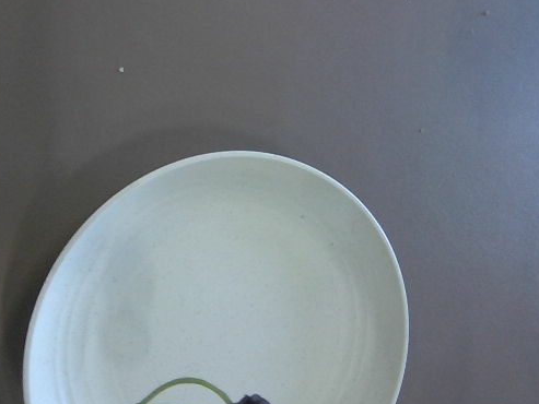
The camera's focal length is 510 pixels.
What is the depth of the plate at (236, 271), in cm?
29.1
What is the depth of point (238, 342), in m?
0.292
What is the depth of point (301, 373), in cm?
30.4
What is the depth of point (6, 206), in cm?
25.3
